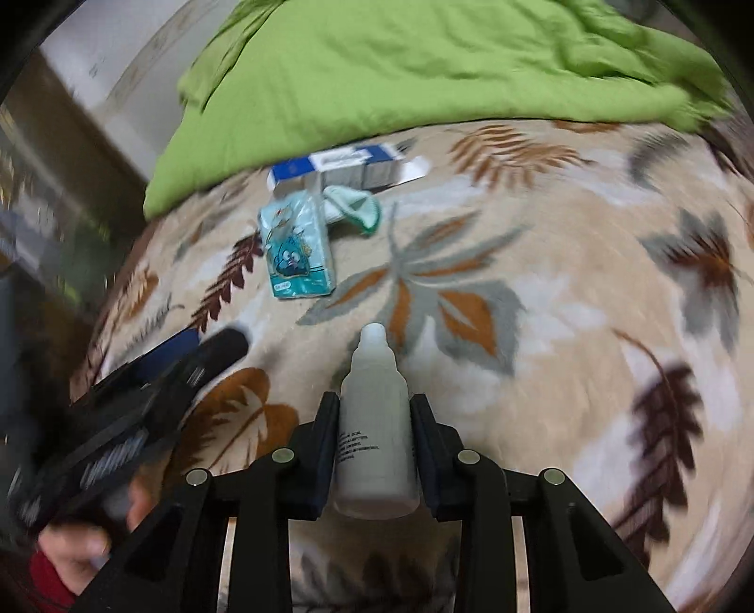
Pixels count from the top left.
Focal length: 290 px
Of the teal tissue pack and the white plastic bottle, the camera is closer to the white plastic bottle.
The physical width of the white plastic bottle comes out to 2.7 centimetres.
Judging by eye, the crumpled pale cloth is 20.8 centimetres from the camera.
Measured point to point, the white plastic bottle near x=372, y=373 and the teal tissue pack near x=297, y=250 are 12.3 centimetres apart.
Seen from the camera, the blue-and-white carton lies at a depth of 20.6 centimetres.
